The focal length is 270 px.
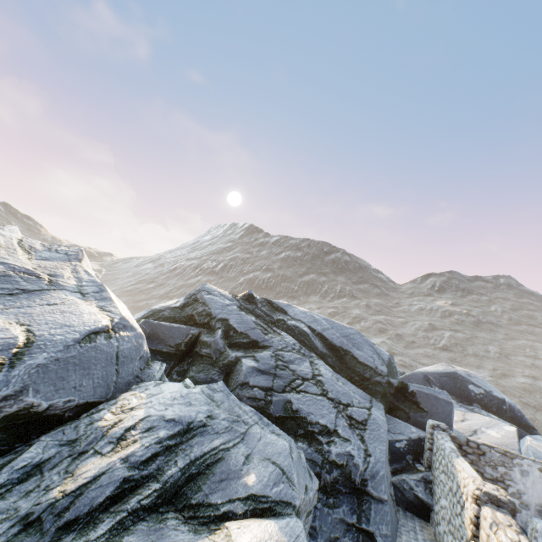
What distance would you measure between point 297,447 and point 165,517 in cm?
506

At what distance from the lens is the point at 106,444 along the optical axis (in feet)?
18.0

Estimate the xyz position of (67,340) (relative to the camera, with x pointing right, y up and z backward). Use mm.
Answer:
(-4885, -1655, -6500)

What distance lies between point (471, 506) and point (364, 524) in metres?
3.43

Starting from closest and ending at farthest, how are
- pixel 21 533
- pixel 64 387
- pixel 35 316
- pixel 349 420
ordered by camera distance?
pixel 21 533, pixel 64 387, pixel 35 316, pixel 349 420

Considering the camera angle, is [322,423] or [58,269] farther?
[58,269]

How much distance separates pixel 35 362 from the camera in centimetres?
550

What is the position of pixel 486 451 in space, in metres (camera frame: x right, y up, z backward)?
(8.28, -6.94, -10.41)

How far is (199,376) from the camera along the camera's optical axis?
11633 mm

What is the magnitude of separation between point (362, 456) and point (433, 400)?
7.10m

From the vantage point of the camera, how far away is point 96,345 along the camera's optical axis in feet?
23.4

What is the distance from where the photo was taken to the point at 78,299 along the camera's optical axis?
29.0 feet

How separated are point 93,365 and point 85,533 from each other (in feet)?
11.8

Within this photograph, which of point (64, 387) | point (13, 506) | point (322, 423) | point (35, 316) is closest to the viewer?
point (13, 506)

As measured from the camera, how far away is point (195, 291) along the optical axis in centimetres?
1532

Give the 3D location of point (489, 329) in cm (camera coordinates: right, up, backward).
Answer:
(5387, -1428, -6669)

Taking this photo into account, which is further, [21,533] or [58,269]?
[58,269]

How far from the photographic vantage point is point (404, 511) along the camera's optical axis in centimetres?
1023

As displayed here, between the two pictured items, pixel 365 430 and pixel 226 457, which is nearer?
pixel 226 457

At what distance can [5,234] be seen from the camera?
1052cm

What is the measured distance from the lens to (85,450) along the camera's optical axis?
539cm

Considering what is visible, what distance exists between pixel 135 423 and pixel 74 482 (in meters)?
1.44

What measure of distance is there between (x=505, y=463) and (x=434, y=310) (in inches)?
2948
